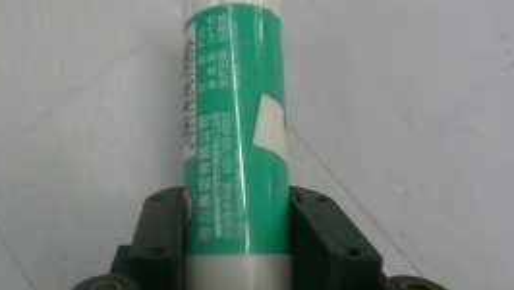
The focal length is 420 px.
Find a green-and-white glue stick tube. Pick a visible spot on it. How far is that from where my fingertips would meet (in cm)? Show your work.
Where the fingertips would meet: at (231, 223), depth ≈ 11.2 cm
Green-and-white glue stick tube: at (234, 145), depth ≈ 8.8 cm
Ahead = object depth - fingertip depth = 8.8 - 11.2 = -2.4 cm
Right of the fingertips ≈ -0.1 cm
Down from the fingertips ≈ -1.8 cm
Total distance = sqrt(ahead^2 + right^2 + down^2) = sqrt((-2.4)^2 + (-0.1)^2 + (-1.8)^2) = 3.0 cm
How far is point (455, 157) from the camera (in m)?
0.131
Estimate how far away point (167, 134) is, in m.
0.135
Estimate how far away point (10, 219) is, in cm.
13.2
